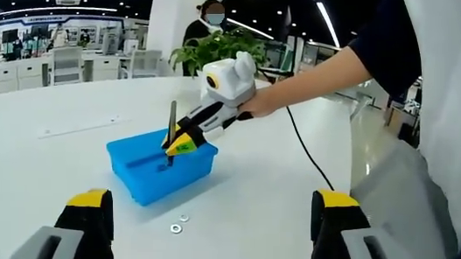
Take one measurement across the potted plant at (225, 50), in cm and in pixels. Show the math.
Real size ≈ 40.6 cm
Edges: (170, 58), (263, 45)
Apparent size = √((263 - 170)² + (58 - 45)²) = 94 px
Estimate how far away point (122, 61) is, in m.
2.689
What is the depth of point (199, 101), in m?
0.808
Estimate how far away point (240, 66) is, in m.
0.270
